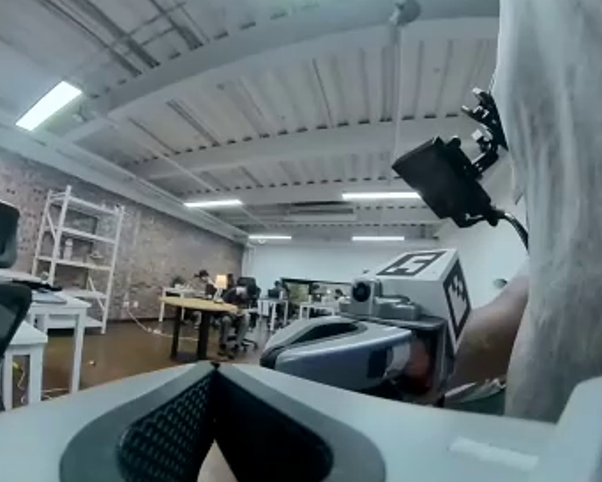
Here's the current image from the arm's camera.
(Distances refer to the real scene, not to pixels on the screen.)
direct distance the spot at (x=297, y=195)–the spot at (x=218, y=96):
2.6m
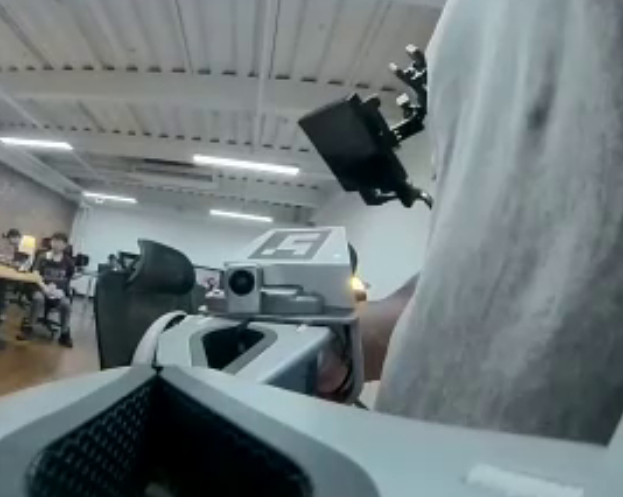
direct distance the spot at (x=285, y=122)–the spot at (x=264, y=208):
1.5m
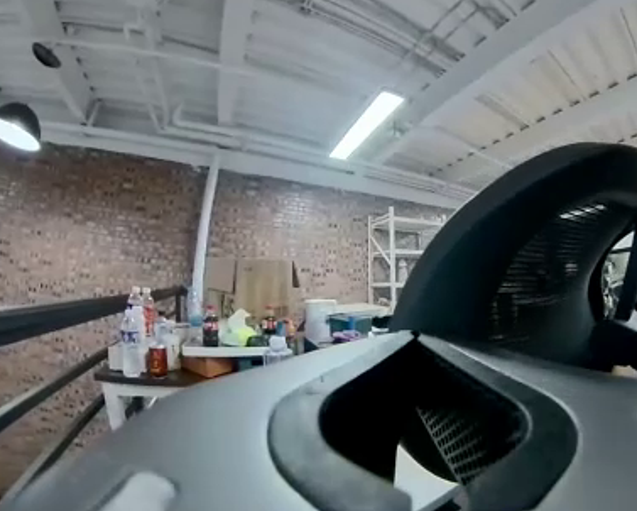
direct distance the spot at (x=288, y=234)–the spot at (x=348, y=163):
1.3m
